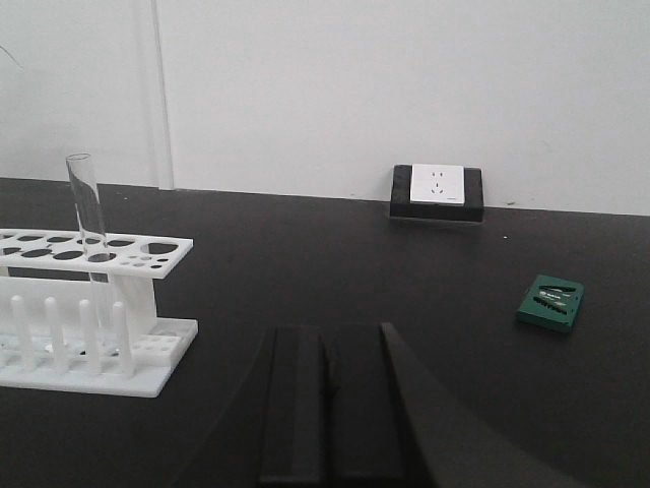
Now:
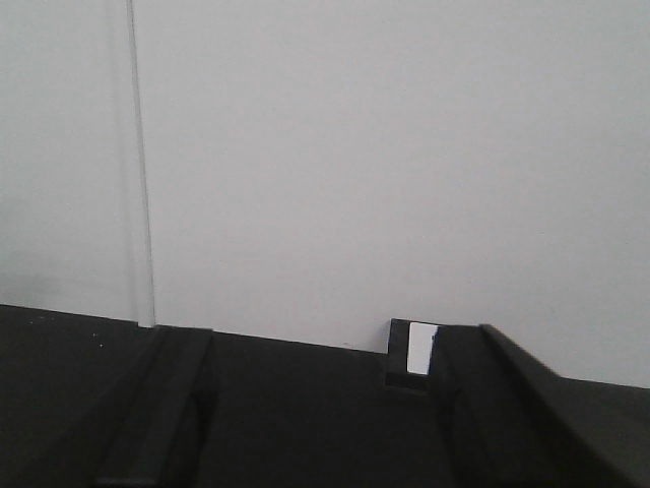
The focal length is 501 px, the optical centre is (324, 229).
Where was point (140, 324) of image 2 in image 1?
[161, 188]
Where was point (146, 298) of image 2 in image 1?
[165, 161]
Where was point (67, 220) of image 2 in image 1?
[88, 88]
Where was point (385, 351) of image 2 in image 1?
[389, 199]
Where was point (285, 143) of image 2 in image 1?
out of view
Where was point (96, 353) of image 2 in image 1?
[122, 203]
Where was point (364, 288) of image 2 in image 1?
[368, 136]
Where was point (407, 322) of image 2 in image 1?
[409, 166]
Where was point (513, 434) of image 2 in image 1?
on the gripper
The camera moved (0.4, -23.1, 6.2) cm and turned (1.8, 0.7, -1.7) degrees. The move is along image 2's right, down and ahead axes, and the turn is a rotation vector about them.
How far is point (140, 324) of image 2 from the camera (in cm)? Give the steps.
Same point in image 1: (161, 188)
Lens distortion: small
Corrected for the turn = (161, 188) rotated by (-1.8, -0.7, 1.7) degrees = (156, 199)
Shift in y = 199 - 324 = -125 px
Pixels from centre = 199 - 229 = -30 px
Depth = (focal length × move down - pixels from centre × move ahead) / shift = (501 × (-23.1) - (-30) × 6.2) / (-125) = (-11573.1 - (-186)) / (-125) = -11387.1 / (-125) = 91.1 cm
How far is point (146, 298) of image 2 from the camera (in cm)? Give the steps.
Same point in image 1: (165, 161)
Lens distortion: small
Corrected for the turn = (165, 161) rotated by (-1.8, -0.7, 1.7) degrees = (161, 172)
Shift in y = 172 - 298 = -126 px
Pixels from centre = 172 - 229 = -57 px
Depth = (focal length × move down - pixels from centre × move ahead) / shift = (501 × (-23.1) - (-57) × 6.2) / (-126) = (-11573.1 - (-353.4)) / (-126) = -11219.7 / (-126) = 89.0 cm
